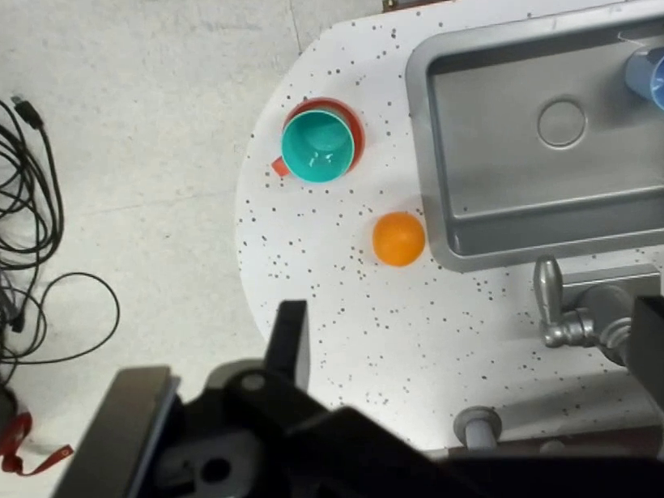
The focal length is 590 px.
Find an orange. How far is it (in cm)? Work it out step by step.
Position in the image: (398, 235)
Endpoints: (398, 212), (398, 266)
Size in the image = 266 - 212 = 54 px
True size ~ 4.0 cm
Distance from the camera = focal length * true size / size in the image = 590 * 4.0 / 54 = 43.7 cm
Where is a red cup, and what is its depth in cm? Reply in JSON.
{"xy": [323, 104], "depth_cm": 40.4}
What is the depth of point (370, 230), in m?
0.47
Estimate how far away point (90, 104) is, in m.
1.00
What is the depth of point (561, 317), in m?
0.44
